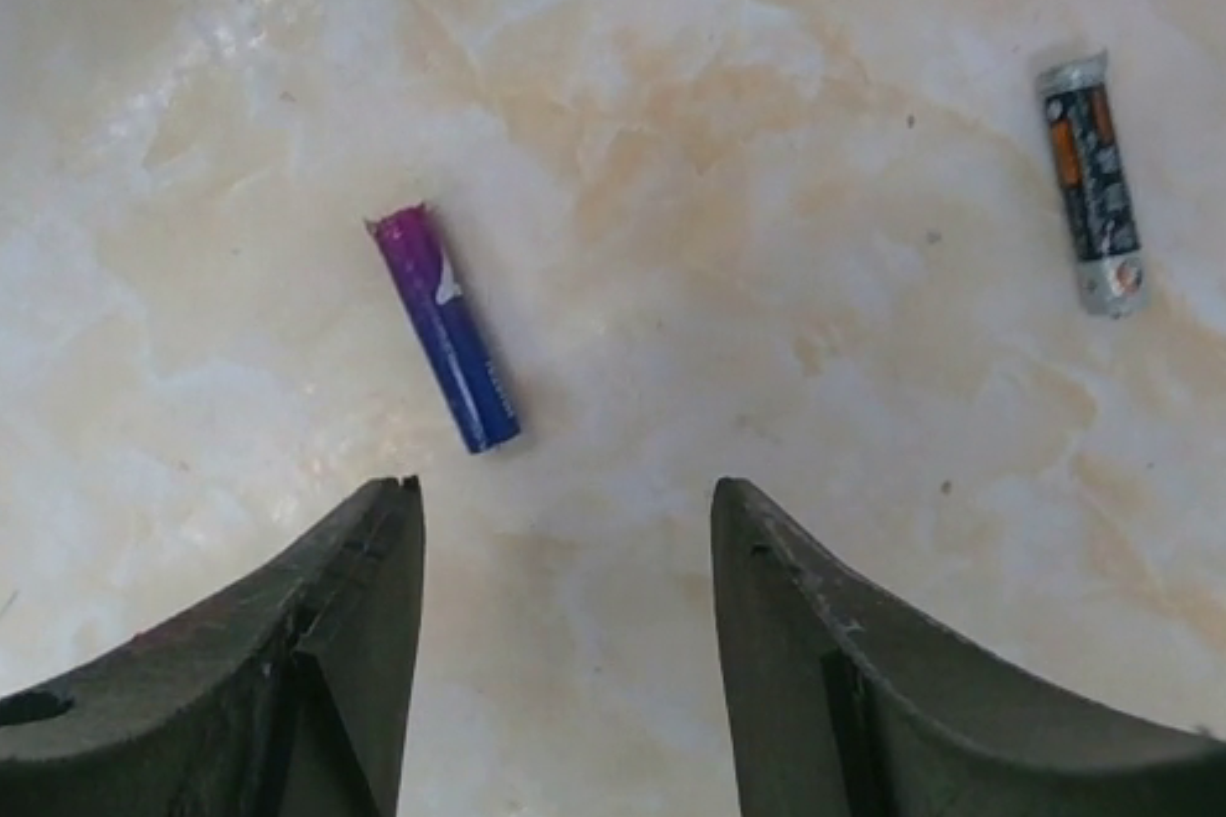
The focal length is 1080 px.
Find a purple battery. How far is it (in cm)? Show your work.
Position in the image: (407, 236)
Opposite edges: (396, 213), (499, 444)
Span in the image = sqrt((499 - 396)^2 + (444 - 213)^2) = 253 px
Actual span: about 4.3 cm
Depth = focal length * actual span / span in the image = 1080 * 4.3 / 253 = 18.4 cm
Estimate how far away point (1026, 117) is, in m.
0.182
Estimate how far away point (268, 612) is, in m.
0.094
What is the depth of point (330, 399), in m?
0.192
